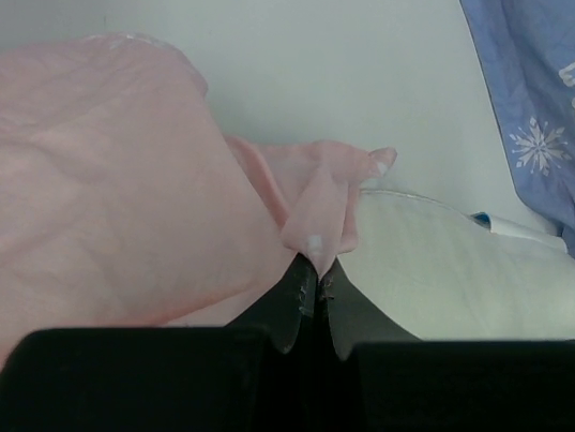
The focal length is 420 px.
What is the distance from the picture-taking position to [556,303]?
0.20m

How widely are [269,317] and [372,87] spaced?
43.5 centimetres

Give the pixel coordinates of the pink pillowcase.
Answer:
[315, 197]

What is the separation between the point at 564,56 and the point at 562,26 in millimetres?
37

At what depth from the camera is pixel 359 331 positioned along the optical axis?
0.08 metres

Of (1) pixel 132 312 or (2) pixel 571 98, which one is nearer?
(1) pixel 132 312

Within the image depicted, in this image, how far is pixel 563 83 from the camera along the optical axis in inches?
18.36

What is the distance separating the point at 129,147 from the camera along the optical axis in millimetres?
277

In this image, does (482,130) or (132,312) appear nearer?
(132,312)

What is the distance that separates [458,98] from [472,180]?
0.11 m

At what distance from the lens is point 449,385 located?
31 millimetres

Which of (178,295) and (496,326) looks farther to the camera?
(178,295)

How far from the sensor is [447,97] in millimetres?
495

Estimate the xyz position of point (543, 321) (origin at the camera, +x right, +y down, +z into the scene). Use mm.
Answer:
(126, 52, 198)

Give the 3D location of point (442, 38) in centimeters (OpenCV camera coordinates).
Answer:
(19.9, -22.7, 51.4)

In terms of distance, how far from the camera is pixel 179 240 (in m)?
0.27

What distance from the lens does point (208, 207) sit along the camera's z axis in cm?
27.0
